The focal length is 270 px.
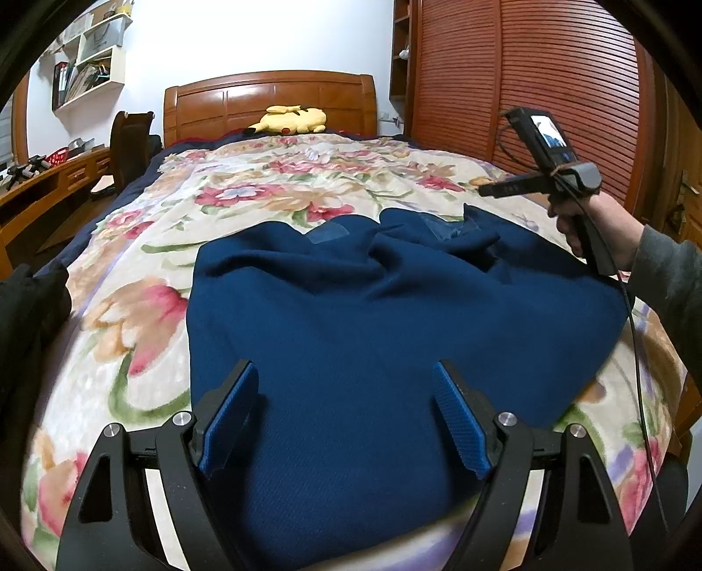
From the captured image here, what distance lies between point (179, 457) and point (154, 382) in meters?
0.157

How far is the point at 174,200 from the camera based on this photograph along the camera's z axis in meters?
0.553

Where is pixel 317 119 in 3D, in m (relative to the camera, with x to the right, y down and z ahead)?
(-0.157, -1.009, 1.328)

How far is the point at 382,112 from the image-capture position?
1.674m

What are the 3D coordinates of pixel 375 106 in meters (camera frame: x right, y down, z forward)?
(0.220, -1.324, 1.575)

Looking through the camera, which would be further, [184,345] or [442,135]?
[442,135]

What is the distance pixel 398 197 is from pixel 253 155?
819 millimetres

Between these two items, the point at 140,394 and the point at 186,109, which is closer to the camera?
the point at 140,394

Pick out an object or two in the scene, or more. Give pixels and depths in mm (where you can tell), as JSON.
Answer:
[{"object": "yellow plush toy", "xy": [290, 121], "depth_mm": 1282}, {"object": "chair", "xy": [132, 145]}, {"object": "desk", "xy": [44, 185]}, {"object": "slatted wardrobe", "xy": [549, 88]}, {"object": "floral bedspread", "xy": [246, 193], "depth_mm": 540}, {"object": "navy garment", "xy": [386, 316]}]

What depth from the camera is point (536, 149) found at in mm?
206

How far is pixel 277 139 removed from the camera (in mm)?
1243

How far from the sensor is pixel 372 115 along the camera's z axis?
159.5 cm

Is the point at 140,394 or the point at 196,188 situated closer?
the point at 140,394

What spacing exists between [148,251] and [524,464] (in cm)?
45.6

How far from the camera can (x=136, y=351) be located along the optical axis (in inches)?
7.38

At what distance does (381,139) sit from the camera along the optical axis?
1.490 meters

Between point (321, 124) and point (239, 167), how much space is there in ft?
2.551

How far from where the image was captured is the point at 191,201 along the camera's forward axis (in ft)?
1.626
